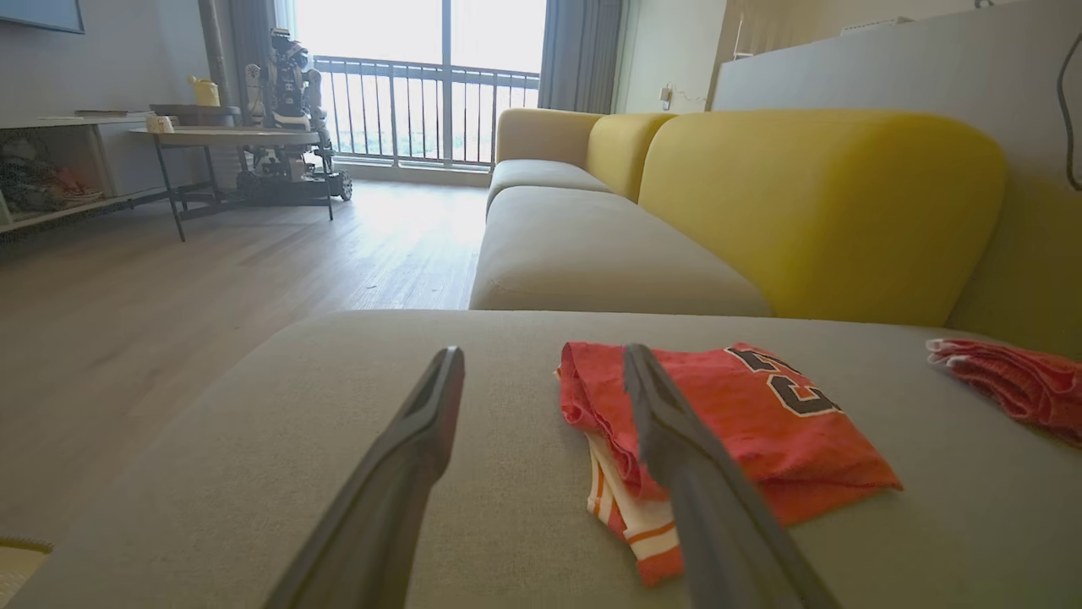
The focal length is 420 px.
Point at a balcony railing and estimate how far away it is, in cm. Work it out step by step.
Pixel: (411, 111)
Edge pixels: (419, 164), (426, 65)
Span in the image = √((426 - 419)² + (164 - 65)²) = 99 px
Actual span ≈ 84.3 cm
Depth = focal length · actual span / span in the image = 420 · 84.3 / 99 = 357.6 cm
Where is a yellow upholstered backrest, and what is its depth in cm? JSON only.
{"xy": [839, 200], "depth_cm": 70.2}
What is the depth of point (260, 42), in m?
2.960
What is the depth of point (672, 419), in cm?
7.9
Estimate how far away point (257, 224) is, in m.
2.169
